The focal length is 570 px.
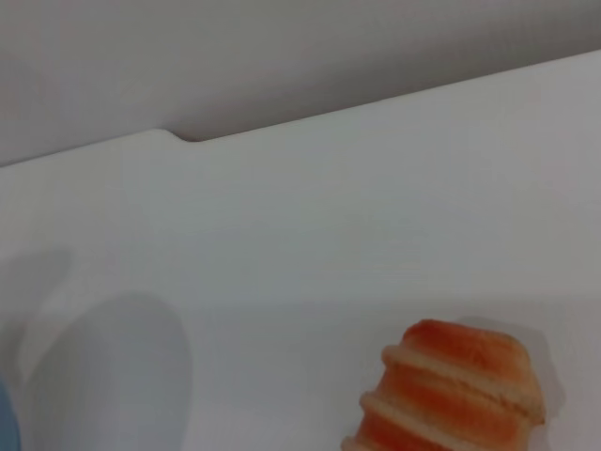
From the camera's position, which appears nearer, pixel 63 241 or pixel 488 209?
pixel 488 209

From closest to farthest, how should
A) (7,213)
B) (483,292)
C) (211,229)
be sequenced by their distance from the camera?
(483,292), (211,229), (7,213)

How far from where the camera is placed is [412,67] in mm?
318

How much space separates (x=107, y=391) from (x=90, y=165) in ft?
0.673

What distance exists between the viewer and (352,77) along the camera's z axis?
13.11 inches

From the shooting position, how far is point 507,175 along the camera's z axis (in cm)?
25.4

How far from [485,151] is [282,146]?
12.7 cm

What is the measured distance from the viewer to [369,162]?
0.988 feet

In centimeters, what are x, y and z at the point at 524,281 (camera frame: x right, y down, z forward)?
(8.6, 2.2, 22.6)

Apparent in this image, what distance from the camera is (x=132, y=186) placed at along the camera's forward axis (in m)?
0.410

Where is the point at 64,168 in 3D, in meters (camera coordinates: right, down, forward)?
(-0.201, -0.048, 0.476)

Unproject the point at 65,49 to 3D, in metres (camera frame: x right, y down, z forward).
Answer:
(-0.151, -0.111, 0.360)

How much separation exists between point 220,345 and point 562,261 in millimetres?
167

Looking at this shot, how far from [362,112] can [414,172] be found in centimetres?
6.0

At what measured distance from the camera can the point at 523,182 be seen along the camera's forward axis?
24.8cm

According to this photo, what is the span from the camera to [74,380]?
0.340 meters

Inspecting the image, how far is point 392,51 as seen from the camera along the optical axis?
31.1cm

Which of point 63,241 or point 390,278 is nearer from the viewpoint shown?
point 390,278

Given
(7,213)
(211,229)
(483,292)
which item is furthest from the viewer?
(7,213)

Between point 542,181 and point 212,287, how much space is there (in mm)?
177

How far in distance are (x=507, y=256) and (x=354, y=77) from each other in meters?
0.150

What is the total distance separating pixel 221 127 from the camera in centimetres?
40.0
